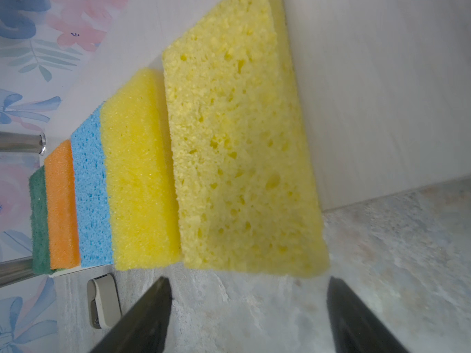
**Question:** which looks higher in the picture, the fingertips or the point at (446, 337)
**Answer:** The fingertips

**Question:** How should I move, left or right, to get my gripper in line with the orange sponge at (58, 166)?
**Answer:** left

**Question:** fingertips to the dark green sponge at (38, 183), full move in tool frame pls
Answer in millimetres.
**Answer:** left 252 / down 62 / forward 179

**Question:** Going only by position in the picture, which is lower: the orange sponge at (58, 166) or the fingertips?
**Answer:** The fingertips

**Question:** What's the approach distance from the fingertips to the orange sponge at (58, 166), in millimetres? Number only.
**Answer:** 150

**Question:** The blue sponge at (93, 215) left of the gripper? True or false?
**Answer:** True

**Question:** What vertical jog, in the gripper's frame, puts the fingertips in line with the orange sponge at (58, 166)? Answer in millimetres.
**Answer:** down 25

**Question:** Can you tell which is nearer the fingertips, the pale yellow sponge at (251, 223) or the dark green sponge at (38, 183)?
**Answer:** pale yellow sponge

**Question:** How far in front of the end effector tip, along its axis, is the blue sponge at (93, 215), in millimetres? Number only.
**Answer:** 95

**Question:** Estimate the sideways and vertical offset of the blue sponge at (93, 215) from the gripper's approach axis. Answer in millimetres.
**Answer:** left 130 / down 40

